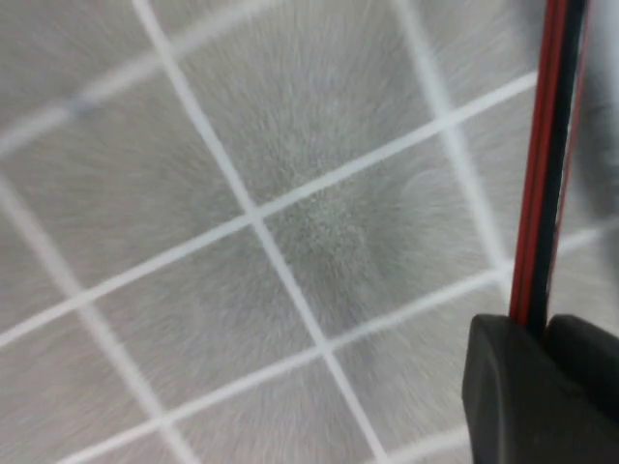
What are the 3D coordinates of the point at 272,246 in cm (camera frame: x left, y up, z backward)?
(0.8, -0.2, -14.2)

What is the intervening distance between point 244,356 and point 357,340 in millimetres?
30

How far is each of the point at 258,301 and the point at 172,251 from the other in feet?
0.080

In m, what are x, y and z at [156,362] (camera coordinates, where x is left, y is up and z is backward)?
(0.038, -0.032, -0.153)

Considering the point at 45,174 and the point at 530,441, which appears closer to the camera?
the point at 530,441

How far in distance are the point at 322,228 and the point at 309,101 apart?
1.18 inches

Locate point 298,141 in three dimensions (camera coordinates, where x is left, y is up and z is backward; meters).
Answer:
(0.001, 0.022, -0.132)

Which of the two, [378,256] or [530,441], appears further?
[378,256]

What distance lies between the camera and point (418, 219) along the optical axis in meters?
0.139

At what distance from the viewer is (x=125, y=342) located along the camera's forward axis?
151 millimetres

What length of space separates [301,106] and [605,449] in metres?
0.088

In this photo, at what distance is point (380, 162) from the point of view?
5.28 inches

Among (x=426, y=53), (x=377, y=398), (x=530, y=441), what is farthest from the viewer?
(x=377, y=398)

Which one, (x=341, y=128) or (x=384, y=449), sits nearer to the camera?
(x=341, y=128)

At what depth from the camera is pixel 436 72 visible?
0.415ft

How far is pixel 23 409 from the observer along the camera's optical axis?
0.157 m

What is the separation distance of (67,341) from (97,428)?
0.027m

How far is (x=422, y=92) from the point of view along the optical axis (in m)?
0.128

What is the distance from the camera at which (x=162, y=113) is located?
0.426ft

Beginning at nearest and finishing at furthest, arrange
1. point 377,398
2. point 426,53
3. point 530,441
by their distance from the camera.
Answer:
point 530,441 → point 426,53 → point 377,398

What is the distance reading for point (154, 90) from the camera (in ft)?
0.420

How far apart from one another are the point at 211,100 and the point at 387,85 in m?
0.038

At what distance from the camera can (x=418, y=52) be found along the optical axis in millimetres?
125
